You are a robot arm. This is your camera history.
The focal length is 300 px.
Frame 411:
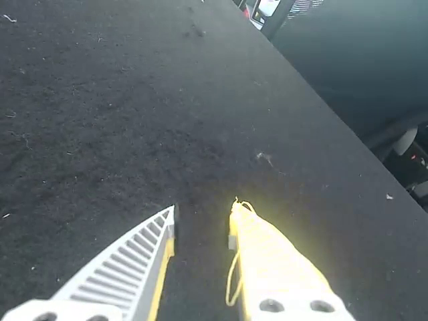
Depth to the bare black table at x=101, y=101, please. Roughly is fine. roughly 25 centimetres
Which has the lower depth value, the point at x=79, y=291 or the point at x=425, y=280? the point at x=79, y=291
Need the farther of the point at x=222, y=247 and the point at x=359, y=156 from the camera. the point at x=359, y=156
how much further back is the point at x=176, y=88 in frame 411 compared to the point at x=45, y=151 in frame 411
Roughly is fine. roughly 10 centimetres
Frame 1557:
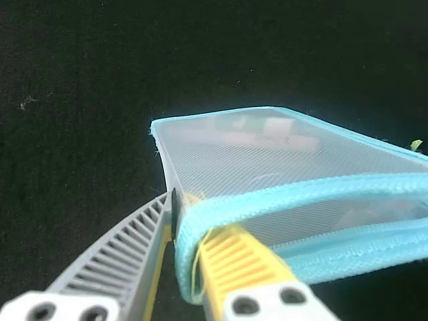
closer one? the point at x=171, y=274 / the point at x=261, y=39 the point at x=171, y=274
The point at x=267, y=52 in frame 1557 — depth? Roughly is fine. roughly 37 centimetres
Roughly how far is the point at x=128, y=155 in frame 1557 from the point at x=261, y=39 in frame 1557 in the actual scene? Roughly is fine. roughly 22 centimetres
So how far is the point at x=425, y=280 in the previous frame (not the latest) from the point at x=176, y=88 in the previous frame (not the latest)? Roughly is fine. roughly 32 centimetres
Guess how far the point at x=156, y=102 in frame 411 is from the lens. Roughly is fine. roughly 28 centimetres
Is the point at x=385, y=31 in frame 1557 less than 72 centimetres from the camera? yes
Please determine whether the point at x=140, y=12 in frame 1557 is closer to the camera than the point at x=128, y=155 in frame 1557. no
